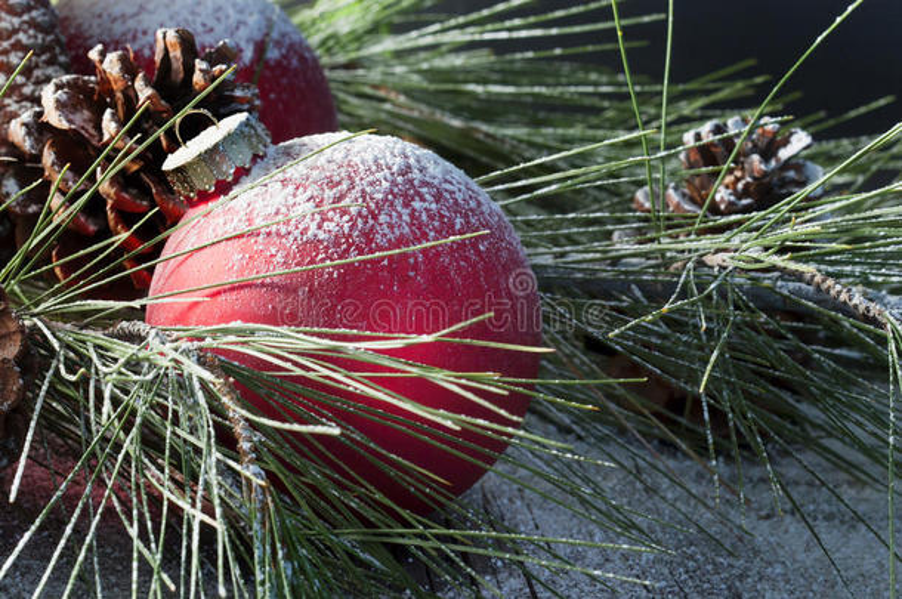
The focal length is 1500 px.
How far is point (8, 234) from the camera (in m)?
0.292
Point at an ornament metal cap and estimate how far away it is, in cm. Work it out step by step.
Pixel: (216, 154)
Edge pixels: (170, 182), (263, 126)
Size in the image = sqrt((263 - 170)**2 + (182 - 126)**2) = 109 px
Actual size ~ 1.9 cm
Depth = focal length * actual size / size in the image = 1500 * 1.9 / 109 = 26.1 cm
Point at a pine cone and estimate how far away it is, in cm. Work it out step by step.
Pixel: (98, 127)
Edge pixels: (56, 272), (190, 33)
Size in the image = sqrt((190 - 56)**2 + (272 - 33)**2) = 274 px
Actual size ~ 5.0 cm
Depth = focal length * actual size / size in the image = 1500 * 5.0 / 274 = 27.4 cm
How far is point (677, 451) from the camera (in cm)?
34.0
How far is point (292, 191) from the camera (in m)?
0.247
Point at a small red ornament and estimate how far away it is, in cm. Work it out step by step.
Pixel: (368, 292)
Edge pixels: (191, 147), (522, 416)
Size in the image = sqrt((522 - 191)**2 + (416 - 147)**2) = 427 px
Actual size ~ 7.0 cm
Depth = focal length * actual size / size in the image = 1500 * 7.0 / 427 = 24.6 cm
